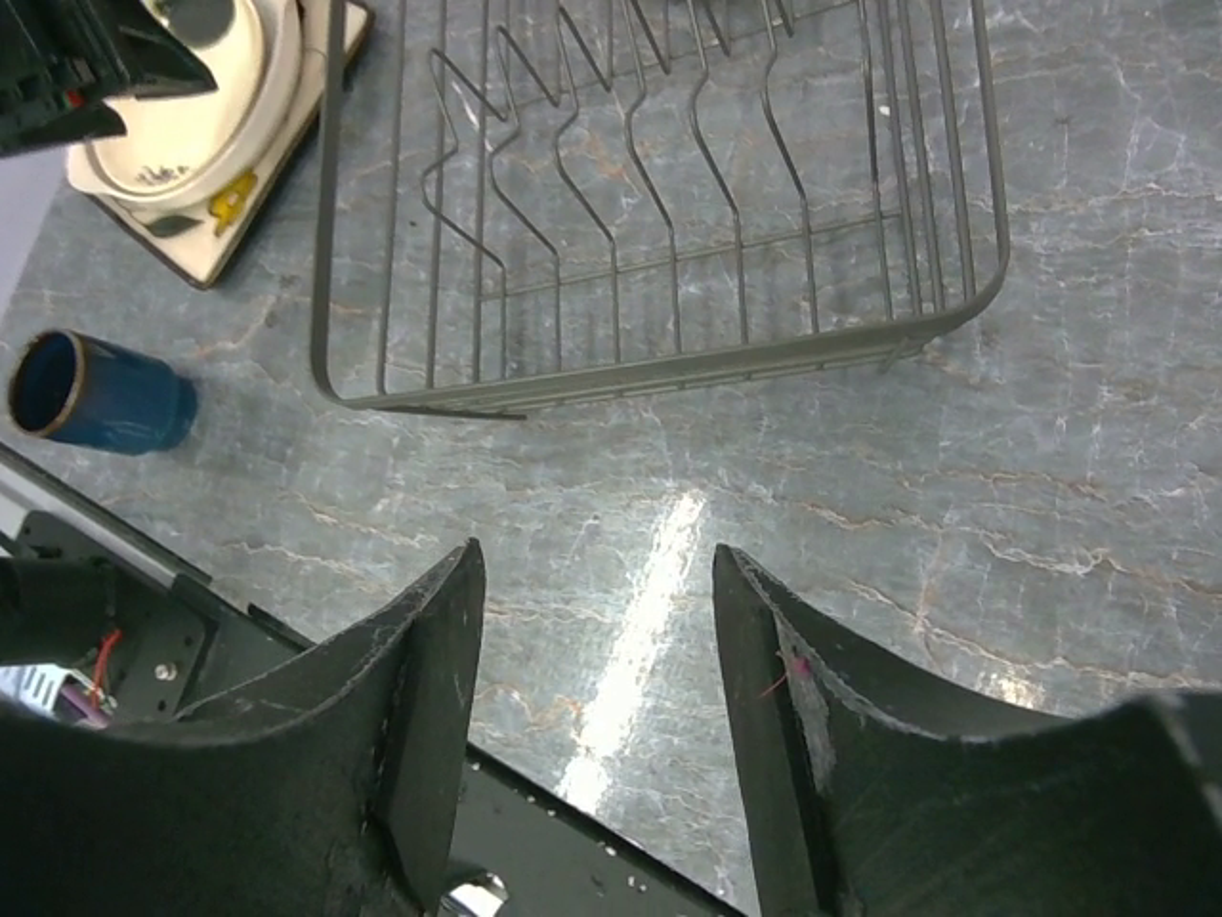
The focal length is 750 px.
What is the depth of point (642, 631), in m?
0.342
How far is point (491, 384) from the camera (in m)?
0.255
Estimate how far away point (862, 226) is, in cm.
33.7
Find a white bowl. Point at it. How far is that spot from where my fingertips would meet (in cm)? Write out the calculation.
Where the fingertips would meet: pixel (598, 565), depth ≈ 14.9 cm
White bowl: pixel (226, 132), depth ≈ 46.6 cm
Ahead = object depth - fingertip depth = 46.6 - 14.9 = 31.7 cm
Right of the fingertips ≈ -23.8 cm
Down from the fingertips ≈ -22.7 cm
Total distance = √(ahead² + right² + down²) = √(31.7² + (-23.8)² + (-22.7)²) = 45.7 cm
